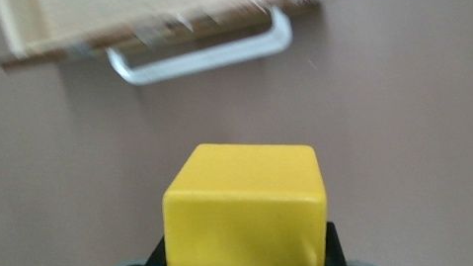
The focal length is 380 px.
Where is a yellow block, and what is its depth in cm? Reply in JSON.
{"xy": [244, 206], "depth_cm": 11.4}
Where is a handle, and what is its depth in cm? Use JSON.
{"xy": [273, 42], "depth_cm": 35.2}
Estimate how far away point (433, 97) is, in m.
0.52
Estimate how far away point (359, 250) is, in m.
0.55
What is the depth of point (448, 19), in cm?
51.0
